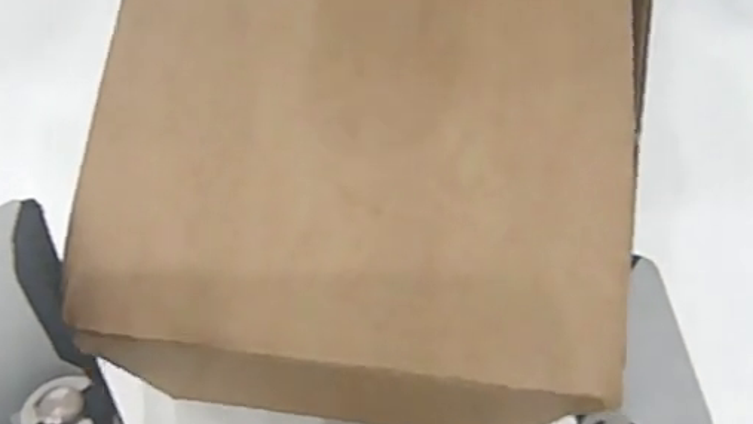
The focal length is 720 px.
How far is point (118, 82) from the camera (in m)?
0.106
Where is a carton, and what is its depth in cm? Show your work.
Position in the image: (361, 103)
Endpoints: (93, 110), (635, 187)
Size in the image = sqrt((635 - 93)^2 + (187 - 110)^2) = 547 px
True size: about 7.9 cm
Distance from the camera = focal length * true size / size in the image = 720 * 7.9 / 547 = 10.4 cm
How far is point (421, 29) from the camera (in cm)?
10.7
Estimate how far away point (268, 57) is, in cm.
10.6
